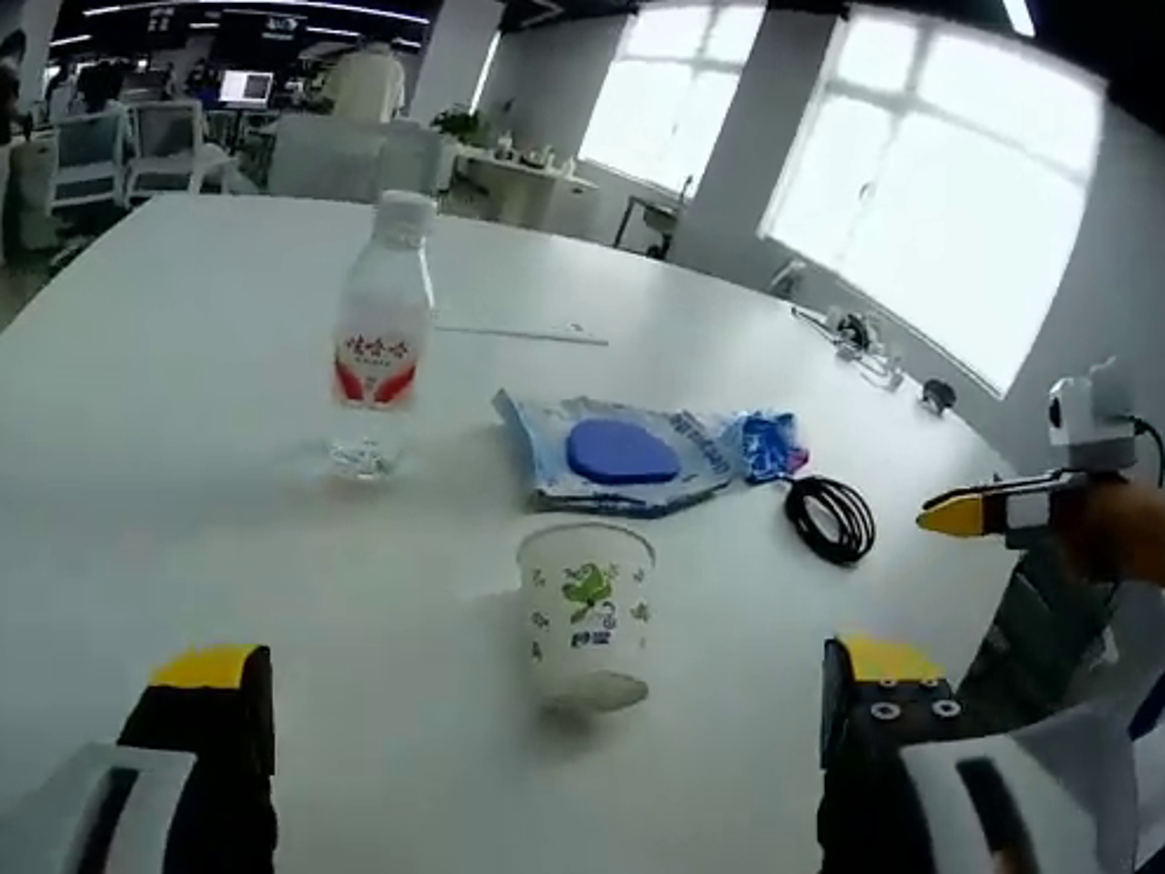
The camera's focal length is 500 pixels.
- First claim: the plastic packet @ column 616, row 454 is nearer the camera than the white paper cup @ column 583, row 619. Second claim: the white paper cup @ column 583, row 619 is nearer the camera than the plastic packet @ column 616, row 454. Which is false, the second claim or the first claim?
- the first claim
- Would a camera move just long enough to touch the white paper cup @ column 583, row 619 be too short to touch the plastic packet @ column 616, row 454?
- yes
